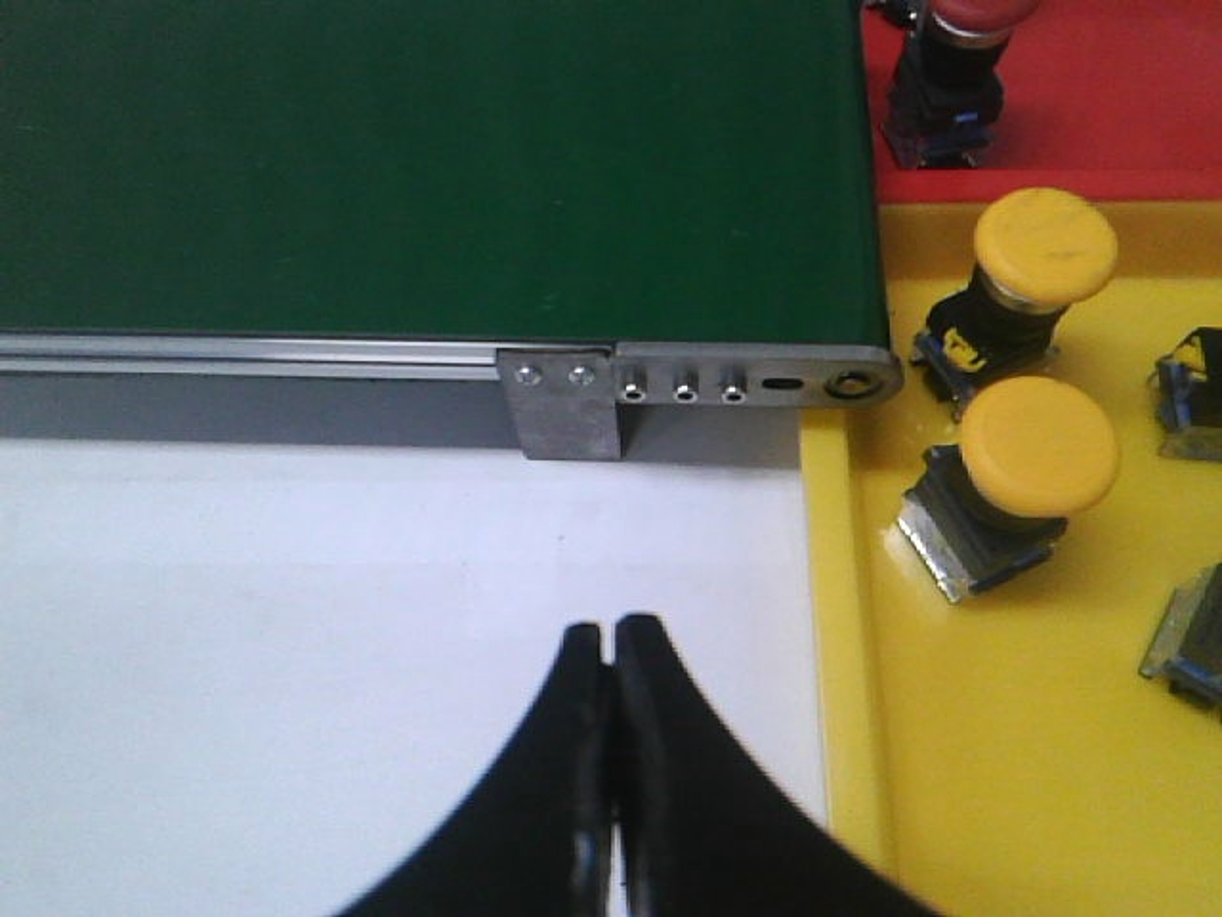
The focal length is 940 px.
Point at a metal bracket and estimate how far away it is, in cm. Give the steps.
Location: (558, 390)
Endpoints: (510, 405), (615, 405)
Apparent size = 615 - 510 = 105 px
Physical size ≈ 3.3 cm
Depth = focal length * physical size / apparent size = 940 * 3.3 / 105 = 29.5 cm
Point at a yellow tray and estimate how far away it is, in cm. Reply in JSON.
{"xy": [1016, 774], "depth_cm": 27.3}
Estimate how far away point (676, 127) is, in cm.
30.0
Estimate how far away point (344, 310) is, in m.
0.28
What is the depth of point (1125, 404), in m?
0.32
